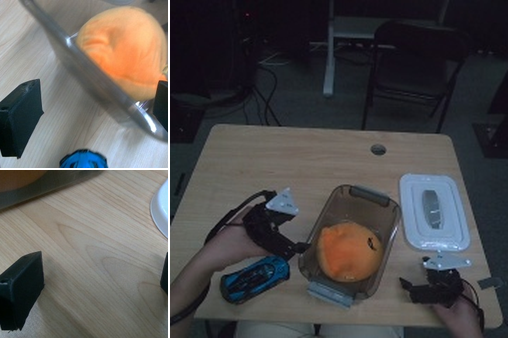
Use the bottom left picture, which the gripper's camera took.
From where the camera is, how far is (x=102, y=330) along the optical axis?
0.088m

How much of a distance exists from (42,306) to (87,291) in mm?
30

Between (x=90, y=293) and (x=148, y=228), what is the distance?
7.0cm

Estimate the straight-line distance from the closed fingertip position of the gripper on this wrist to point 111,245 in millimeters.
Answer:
16

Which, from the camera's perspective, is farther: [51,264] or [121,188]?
[121,188]

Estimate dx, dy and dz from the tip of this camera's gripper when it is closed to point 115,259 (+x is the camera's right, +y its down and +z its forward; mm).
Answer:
(11, -3, -3)

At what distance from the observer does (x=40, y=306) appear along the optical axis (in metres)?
0.095

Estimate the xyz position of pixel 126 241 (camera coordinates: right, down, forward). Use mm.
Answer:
(32, -10, 116)

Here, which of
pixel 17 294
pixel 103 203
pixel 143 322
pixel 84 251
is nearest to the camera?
pixel 17 294

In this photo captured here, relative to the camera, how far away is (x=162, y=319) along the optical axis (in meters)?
0.089

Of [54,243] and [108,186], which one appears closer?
[54,243]

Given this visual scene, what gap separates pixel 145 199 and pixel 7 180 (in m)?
0.116

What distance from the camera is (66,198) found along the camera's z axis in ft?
0.456

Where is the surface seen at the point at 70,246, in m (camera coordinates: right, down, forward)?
(-0.010, -0.006, 0.115)

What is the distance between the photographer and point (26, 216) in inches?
5.11

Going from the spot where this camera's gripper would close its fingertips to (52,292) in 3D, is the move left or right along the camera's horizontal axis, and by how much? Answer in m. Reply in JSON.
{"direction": "left", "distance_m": 0.031}

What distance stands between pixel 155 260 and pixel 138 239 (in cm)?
2.0

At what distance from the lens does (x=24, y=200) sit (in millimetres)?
138

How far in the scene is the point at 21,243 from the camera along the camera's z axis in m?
0.117

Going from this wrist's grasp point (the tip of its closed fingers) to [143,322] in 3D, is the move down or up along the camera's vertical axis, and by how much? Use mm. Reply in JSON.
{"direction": "down", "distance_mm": 34}

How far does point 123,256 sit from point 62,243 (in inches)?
1.84

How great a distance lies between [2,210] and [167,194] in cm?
14.3

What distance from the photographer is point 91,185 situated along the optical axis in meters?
0.147

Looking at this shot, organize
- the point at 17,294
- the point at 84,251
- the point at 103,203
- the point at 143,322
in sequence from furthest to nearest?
1. the point at 103,203
2. the point at 84,251
3. the point at 143,322
4. the point at 17,294

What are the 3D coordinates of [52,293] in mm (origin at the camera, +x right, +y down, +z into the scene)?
(-20, 26, 99)

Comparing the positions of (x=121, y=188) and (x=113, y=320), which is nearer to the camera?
(x=113, y=320)

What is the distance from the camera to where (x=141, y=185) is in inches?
5.71
